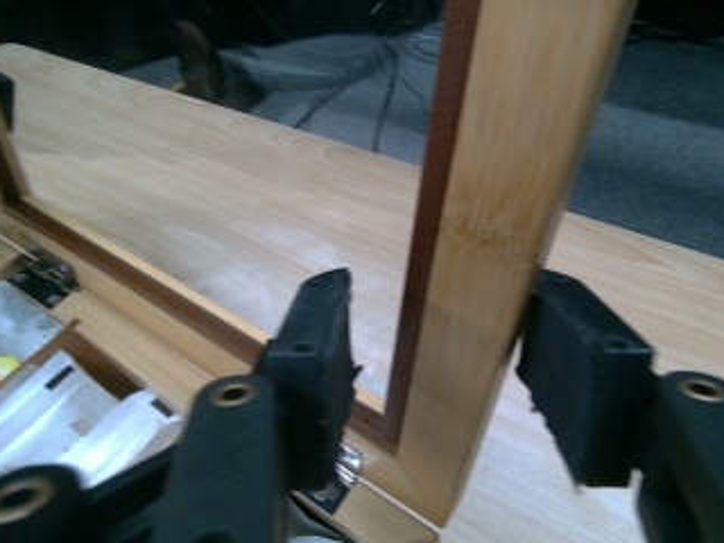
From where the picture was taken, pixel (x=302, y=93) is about 160.0 centimeters away.
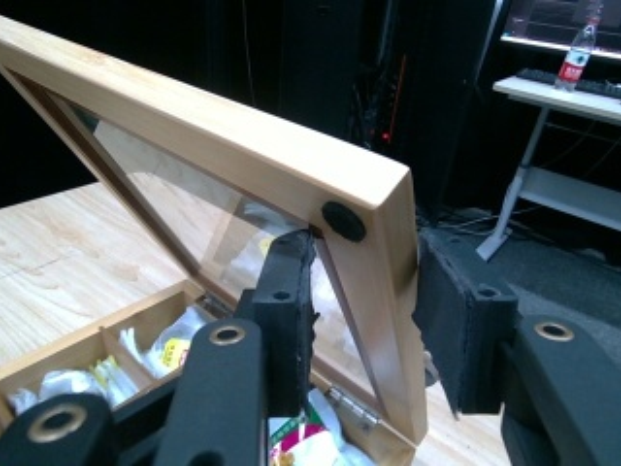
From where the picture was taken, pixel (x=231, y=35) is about 141.7 centimeters away.
